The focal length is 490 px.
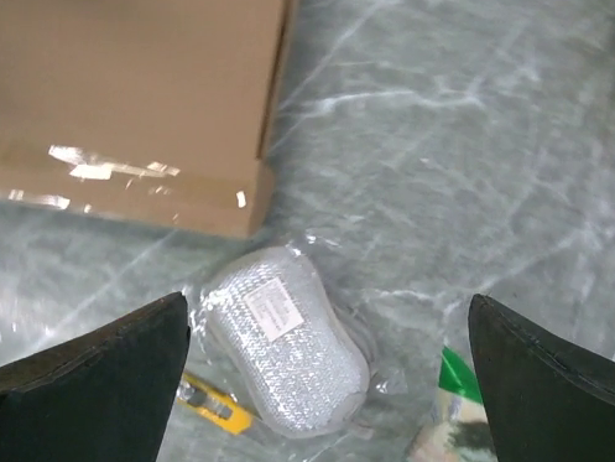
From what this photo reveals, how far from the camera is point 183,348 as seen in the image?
14.8 centimetres

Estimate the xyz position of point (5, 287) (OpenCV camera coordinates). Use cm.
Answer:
(-24.1, 4.6, 40.4)

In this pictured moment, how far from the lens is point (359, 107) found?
0.441m

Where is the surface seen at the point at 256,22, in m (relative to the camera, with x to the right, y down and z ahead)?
(-0.037, -0.153, 0.365)

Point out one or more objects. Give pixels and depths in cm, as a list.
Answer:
- plastic-wrapped silver sponge (280, 342): 36.7 cm
- box (114, 63): 34.9 cm

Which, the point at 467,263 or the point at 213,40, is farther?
the point at 467,263

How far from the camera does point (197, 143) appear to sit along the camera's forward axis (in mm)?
350

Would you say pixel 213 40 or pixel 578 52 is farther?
pixel 578 52

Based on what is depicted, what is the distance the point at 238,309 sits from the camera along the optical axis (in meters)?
0.367

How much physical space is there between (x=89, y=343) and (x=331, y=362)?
0.285m

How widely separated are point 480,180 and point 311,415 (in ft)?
0.858

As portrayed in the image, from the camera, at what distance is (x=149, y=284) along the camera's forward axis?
0.415 metres

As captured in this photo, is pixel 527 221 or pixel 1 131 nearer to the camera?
pixel 1 131

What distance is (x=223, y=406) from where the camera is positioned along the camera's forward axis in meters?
0.414

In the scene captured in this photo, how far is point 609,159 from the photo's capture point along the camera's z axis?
1.532 feet

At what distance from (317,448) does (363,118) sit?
0.298 m

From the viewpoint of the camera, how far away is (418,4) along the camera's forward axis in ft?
1.481

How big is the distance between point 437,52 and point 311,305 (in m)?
0.265
